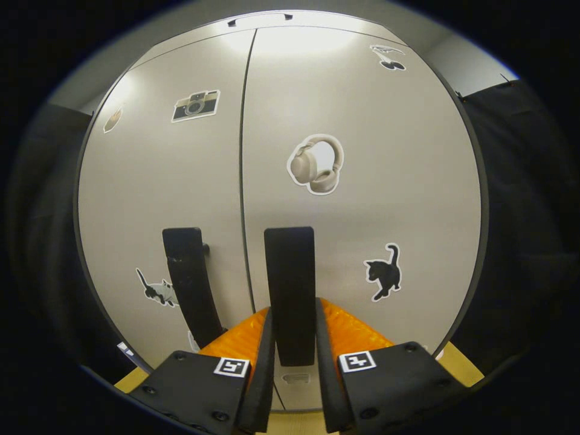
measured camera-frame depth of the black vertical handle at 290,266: 5 in
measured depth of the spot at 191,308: 4 in
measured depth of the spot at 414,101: 6 in
